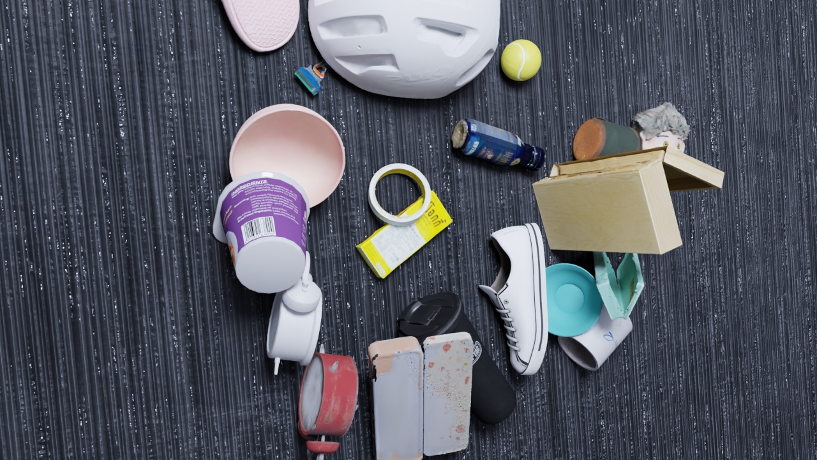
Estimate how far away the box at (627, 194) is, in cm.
92.6
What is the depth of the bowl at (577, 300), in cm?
99.7
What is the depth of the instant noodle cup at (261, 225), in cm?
73.9
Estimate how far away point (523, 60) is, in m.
0.929
